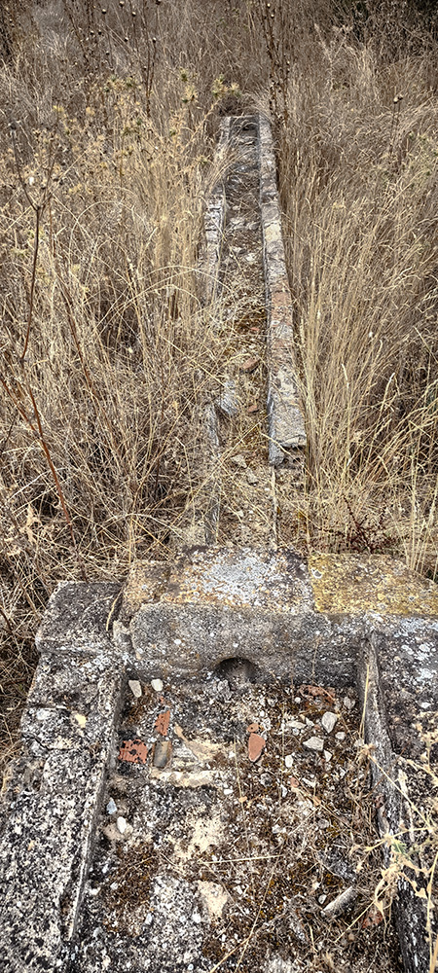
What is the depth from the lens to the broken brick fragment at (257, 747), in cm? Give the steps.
Opposite edges: (259, 734), (252, 762)
Physical span parallel to the image plane ≈ 8.8 cm
Span in pixels = sqrt((259 - 252)^2 + (762 - 734)^2) = 29 px
Focal length ≈ 590 px
Depth = focal length * physical span / span in pixels = 590 * 8.8 / 29 = 179.0 cm
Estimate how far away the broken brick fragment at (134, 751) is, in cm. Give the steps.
Opposite edges: (119, 751), (147, 751)
Physical span parallel to the image plane ≈ 8.7 cm
Span in pixels = 147 - 119 = 28 px
Depth = focal length * physical span / span in pixels = 590 * 8.7 / 28 = 183.3 cm
